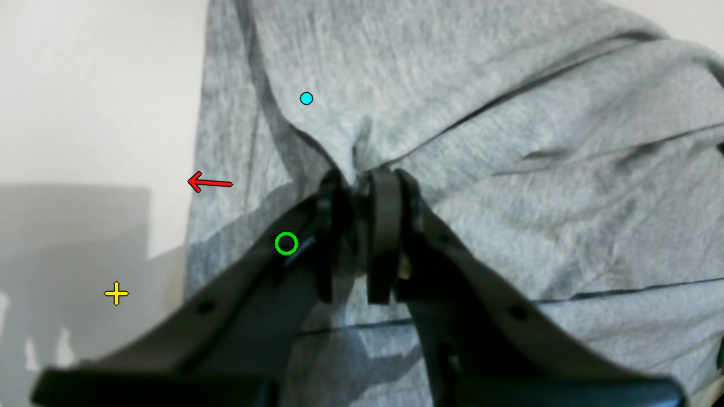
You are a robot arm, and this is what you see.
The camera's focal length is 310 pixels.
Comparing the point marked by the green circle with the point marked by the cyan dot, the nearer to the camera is the point marked by the green circle.
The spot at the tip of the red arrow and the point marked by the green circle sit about 5.7 centimetres from each other.
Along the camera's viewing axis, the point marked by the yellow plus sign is 11.4 centimetres out.
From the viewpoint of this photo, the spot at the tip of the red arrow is 11.4 centimetres away.
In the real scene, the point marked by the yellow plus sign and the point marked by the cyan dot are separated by 10.3 centimetres, point to point.
